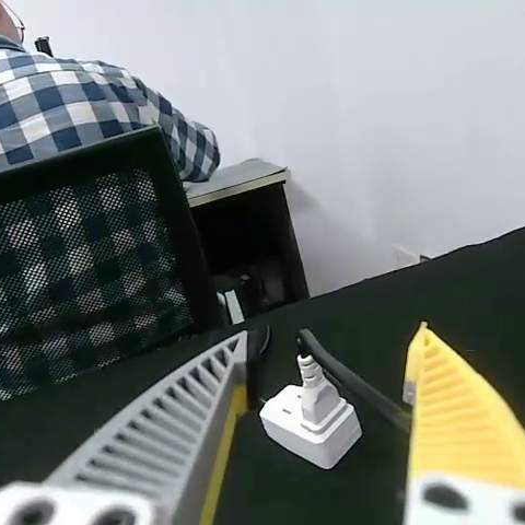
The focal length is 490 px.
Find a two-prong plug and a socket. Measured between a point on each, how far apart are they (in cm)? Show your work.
Two-prong plug: at (314, 396), depth ≈ 22.9 cm
Socket: at (307, 431), depth ≈ 23.6 cm
Offset in the image plane ≈ 1.9 cm
Depth offset = 23.6 − 22.9 = 0.7 cm
Distance = √(offset in the image plane² + depth offset²) = √(1.9² + 0.7²) = 2.0 cm
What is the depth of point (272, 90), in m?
1.584
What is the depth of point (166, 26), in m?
1.501
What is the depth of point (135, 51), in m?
1.506
